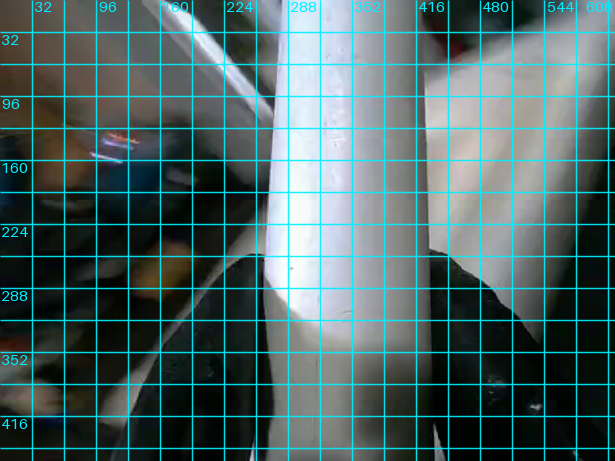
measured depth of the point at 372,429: 0.069 metres
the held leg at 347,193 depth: 0.078 metres
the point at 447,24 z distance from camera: 0.542 metres
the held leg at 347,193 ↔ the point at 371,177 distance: 0.006 metres
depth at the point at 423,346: 0.076 metres
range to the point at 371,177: 0.079 metres
